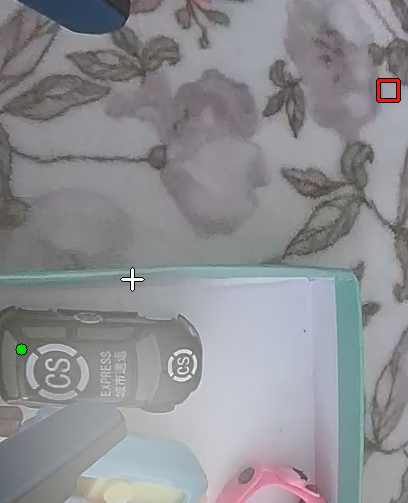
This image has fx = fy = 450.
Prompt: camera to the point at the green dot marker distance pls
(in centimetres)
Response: Close to 12.4 cm.

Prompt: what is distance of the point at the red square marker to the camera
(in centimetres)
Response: Looks like 20.7 cm.

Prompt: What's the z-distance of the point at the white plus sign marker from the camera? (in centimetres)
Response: Close to 14.6 cm.

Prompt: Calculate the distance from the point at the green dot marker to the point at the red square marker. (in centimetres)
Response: Best guess: 20.5 cm.

